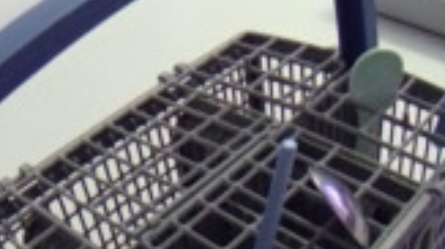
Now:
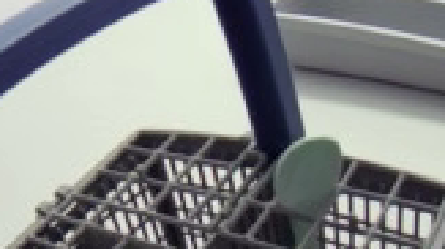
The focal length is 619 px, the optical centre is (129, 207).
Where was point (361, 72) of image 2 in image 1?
[433, 28]
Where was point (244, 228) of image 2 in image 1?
[322, 109]
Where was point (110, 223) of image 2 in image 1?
[220, 93]
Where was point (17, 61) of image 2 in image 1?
out of view
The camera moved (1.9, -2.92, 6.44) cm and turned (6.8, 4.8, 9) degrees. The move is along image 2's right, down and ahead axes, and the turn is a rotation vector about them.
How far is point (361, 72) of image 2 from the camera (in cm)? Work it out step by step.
Same point in image 1: (433, 28)
Lens distortion: too large to triangulate
Estimated depth ≈ 48.9 cm
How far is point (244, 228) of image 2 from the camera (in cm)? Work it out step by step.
Same point in image 1: (322, 109)
Lens distortion: too large to triangulate
Estimated depth ≈ 21.6 cm
